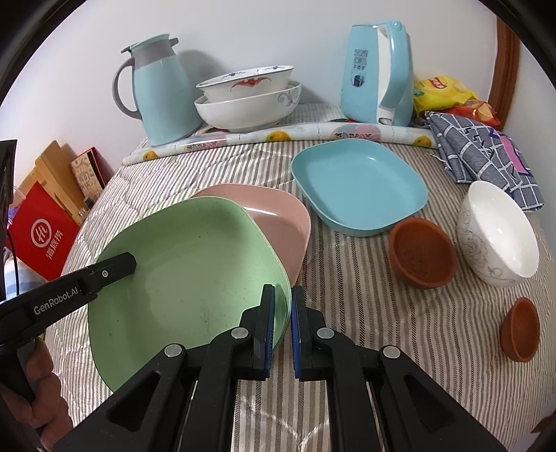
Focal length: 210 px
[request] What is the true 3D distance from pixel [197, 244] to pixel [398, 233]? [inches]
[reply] 6.8 inches
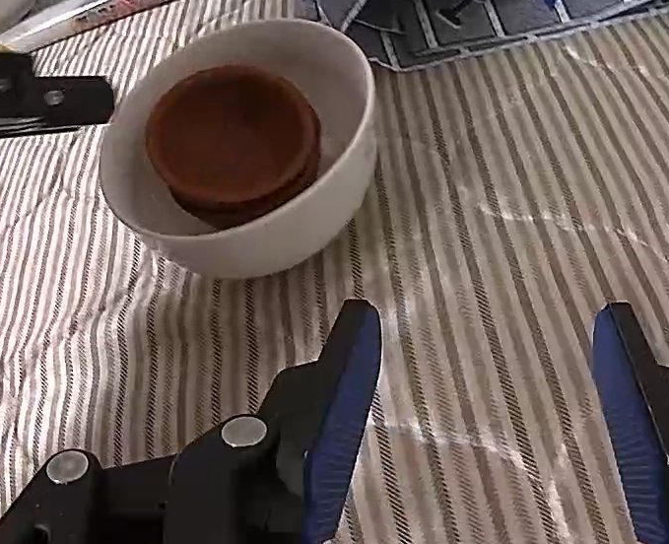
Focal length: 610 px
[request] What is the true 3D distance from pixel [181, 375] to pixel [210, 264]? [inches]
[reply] 2.2 inches
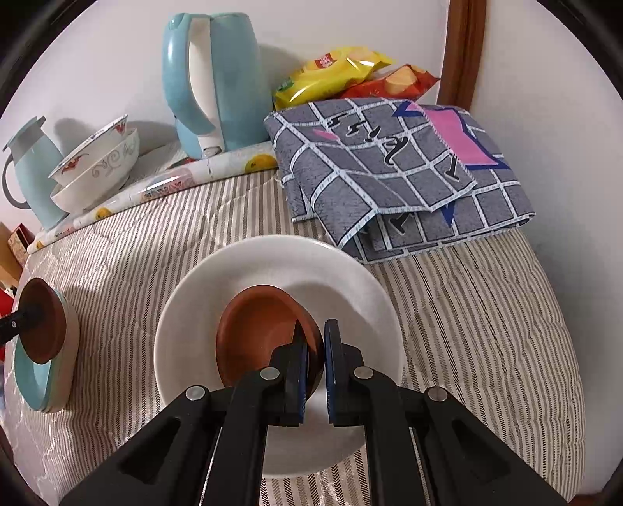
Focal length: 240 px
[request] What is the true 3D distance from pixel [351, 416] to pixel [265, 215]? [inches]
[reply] 7.7 inches
